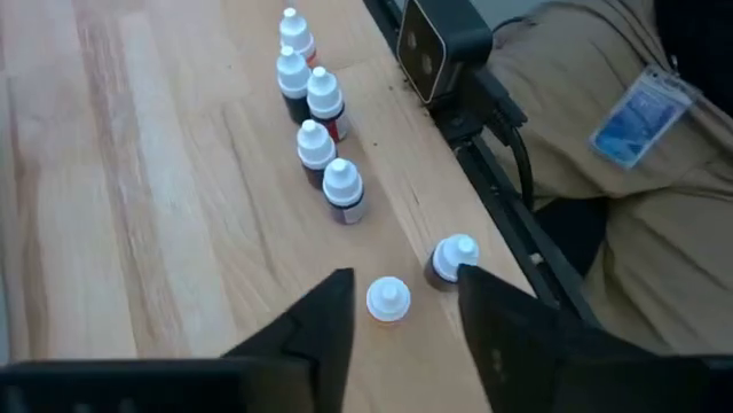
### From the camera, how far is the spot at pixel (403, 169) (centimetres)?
About 20.2 centimeters

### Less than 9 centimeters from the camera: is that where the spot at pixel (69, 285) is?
No

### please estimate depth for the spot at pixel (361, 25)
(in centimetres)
About 24.0 centimeters

